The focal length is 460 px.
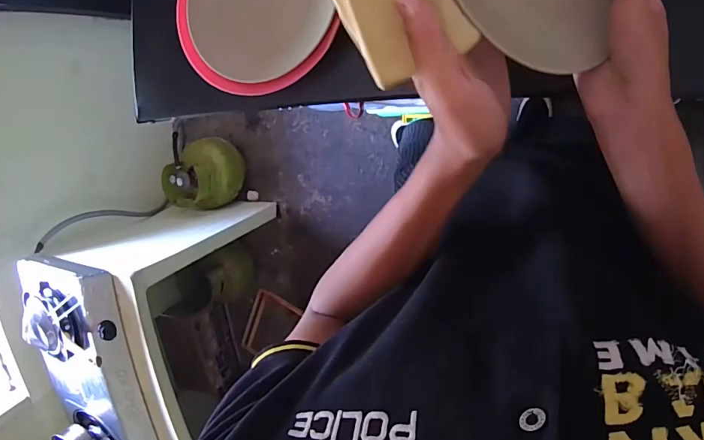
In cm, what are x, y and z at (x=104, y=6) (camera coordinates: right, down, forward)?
(-98.8, -77.1, 144.6)

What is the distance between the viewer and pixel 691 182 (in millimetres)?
259

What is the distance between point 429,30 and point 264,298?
1833 mm

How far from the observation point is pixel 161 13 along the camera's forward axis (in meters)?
0.555

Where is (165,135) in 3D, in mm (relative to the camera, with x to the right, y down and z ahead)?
(-681, -288, 1551)

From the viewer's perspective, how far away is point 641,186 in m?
0.276

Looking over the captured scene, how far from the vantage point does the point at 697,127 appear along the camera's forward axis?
45.16 inches

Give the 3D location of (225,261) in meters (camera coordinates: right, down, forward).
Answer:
(-0.514, 0.169, 1.817)

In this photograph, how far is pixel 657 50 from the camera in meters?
0.237

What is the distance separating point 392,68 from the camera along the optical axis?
9.08 inches

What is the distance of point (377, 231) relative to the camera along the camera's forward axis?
373mm

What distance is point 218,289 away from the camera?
167.5 cm

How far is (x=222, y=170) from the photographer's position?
5.441ft

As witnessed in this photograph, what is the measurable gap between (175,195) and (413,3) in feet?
5.253
